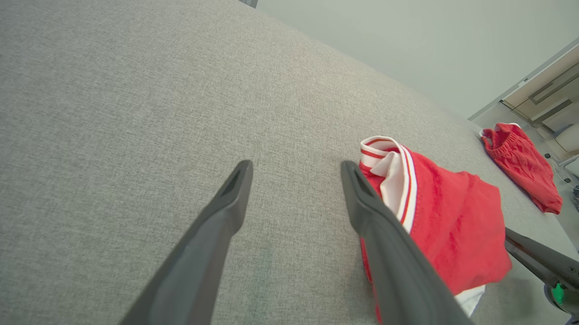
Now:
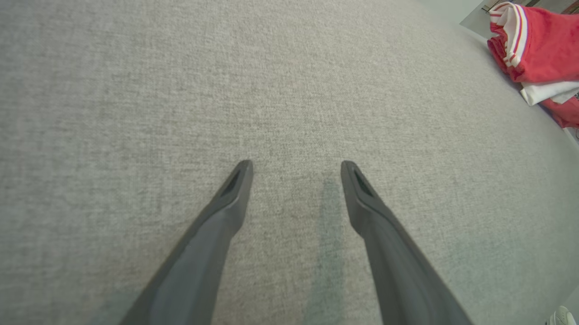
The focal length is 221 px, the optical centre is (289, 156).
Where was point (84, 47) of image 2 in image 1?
[236, 93]
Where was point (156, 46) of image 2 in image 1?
[264, 99]
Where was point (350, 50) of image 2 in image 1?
[359, 119]
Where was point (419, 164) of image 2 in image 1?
hidden
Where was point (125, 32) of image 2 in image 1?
[252, 90]
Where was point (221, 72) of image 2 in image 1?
[290, 116]
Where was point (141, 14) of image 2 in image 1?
[259, 83]
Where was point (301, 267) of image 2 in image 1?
[311, 212]
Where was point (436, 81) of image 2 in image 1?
[415, 148]
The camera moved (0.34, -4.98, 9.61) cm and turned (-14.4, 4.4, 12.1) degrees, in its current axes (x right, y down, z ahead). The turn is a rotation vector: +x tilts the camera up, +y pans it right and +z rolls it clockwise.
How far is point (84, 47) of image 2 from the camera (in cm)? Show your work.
In image 1: (236, 93)
Lens distortion: too large to triangulate
Estimated depth ≈ 8.7 cm
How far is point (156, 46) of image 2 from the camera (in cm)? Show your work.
In image 1: (264, 99)
Lens distortion: small
Corrected for the turn = (264, 99) rotated by (14.4, -4.4, -12.1) degrees = (224, 43)
Parallax in x = 224 − 156 = 68 px
Pixels from centre = 224 − 289 = -65 px
Depth = (focal length × move right − pixels from centre × move ahead) ÷ parallax = (221 × 0.34 − (-65) × 9.61) ÷ 68 = (75.14 − (-624.65)) ÷ 68 = 699.79 ÷ 68 = 10.3 cm
